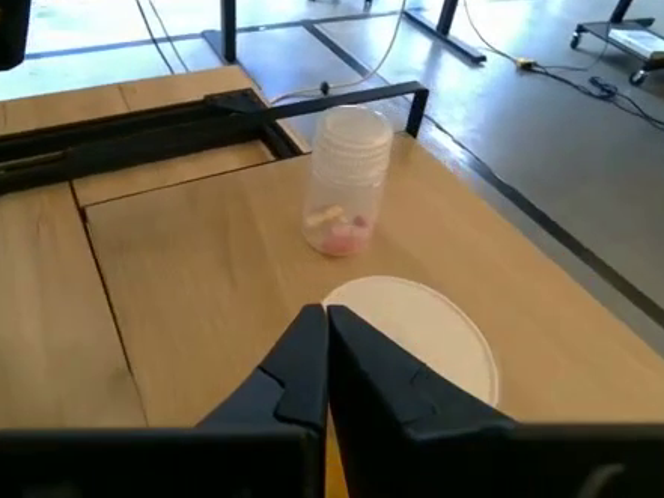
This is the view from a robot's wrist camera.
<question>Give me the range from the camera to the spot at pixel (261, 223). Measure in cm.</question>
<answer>23.5 cm</answer>
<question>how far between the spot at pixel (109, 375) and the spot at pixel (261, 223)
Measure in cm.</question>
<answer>17.5 cm</answer>
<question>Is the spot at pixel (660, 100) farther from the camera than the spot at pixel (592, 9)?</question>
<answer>No</answer>
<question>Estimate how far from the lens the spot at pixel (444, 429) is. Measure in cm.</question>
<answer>5.9 cm</answer>
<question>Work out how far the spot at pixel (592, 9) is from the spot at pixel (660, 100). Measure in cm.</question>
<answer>135.2 cm</answer>
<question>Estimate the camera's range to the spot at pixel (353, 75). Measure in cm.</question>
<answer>262.5 cm</answer>
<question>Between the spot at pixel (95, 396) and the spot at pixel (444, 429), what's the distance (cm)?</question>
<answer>31.1 cm</answer>
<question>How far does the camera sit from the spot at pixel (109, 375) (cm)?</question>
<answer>32.0 cm</answer>
